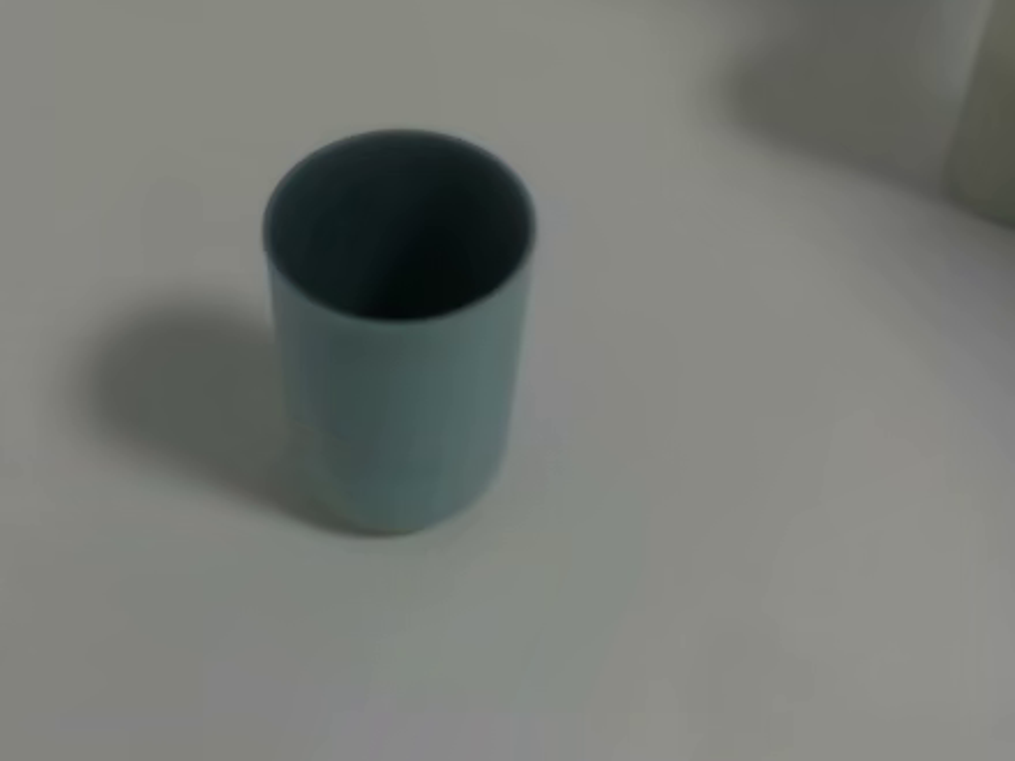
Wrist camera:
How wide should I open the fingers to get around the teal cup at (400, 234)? Somewhere near 5.7 centimeters.
